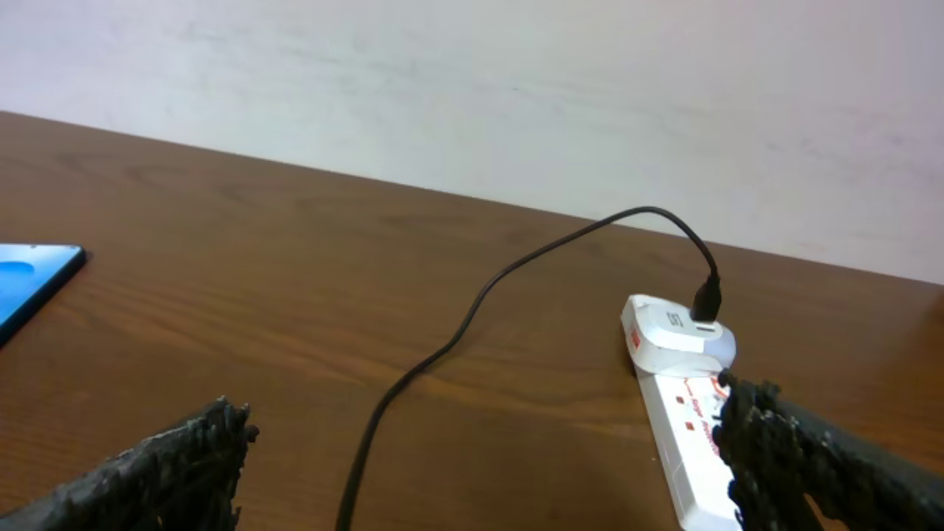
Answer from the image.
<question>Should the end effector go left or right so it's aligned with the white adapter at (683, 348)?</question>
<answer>right</answer>
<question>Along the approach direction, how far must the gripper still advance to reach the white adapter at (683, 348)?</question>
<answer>approx. 198 millimetres</answer>
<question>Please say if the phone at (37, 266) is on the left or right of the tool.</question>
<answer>left</answer>
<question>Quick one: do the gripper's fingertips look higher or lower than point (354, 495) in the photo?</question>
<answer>higher</answer>
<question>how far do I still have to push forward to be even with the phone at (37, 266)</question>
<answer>approx. 256 millimetres</answer>
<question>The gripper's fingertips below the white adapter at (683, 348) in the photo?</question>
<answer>yes</answer>
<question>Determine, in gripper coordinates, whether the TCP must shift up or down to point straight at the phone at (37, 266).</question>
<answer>down</answer>
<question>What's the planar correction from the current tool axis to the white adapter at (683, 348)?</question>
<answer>144 millimetres to the right / 115 millimetres down</answer>
